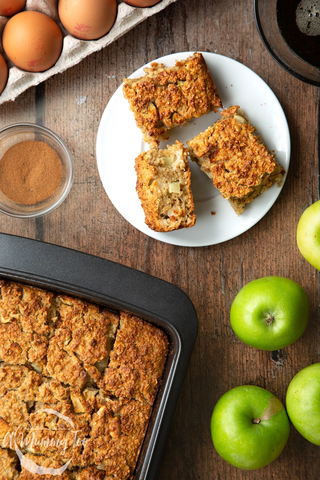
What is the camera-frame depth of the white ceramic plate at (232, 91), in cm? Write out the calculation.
Edges: (96, 149), (290, 149)
Real span across the line of sight ≈ 17.6 cm
Apparent span = 290 - 96 = 194 px
Focal length ≈ 800 px
Depth = focal length × real span / apparent span = 800 × 17.6 / 194 = 72.6 cm
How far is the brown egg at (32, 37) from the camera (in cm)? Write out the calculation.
Edges: (32, 10), (32, 72)
Real span across the line of sight ≈ 5.4 cm
Apparent span = 72 - 10 = 62 px
Depth = focal length × real span / apparent span = 800 × 5.4 / 62 = 69.7 cm
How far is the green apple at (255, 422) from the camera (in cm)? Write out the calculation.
Edges: (250, 385), (250, 469)
Real span across the line of sight ≈ 7.2 cm
Apparent span = 469 - 385 = 84 px
Depth = focal length × real span / apparent span = 800 × 7.2 / 84 = 68.6 cm
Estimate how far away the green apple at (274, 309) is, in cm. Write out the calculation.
Edges: (229, 313), (308, 313)
Real span across the line of sight ≈ 6.9 cm
Apparent span = 308 - 229 = 79 px
Depth = focal length × real span / apparent span = 800 × 6.9 / 79 = 69.9 cm
